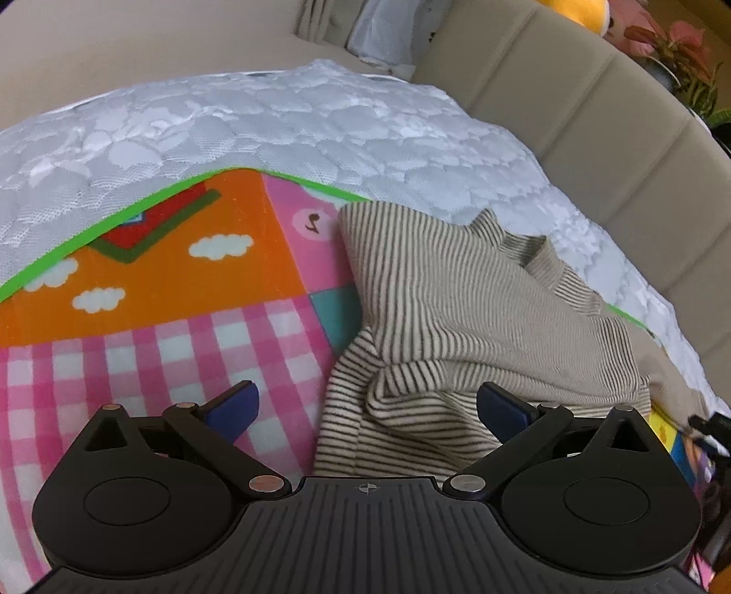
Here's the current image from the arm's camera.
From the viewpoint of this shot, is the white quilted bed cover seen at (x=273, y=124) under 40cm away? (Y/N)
Y
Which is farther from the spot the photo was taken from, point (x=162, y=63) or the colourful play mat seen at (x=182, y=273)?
point (x=162, y=63)
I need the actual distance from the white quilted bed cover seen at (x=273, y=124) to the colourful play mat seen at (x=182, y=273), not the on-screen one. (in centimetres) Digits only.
21.6
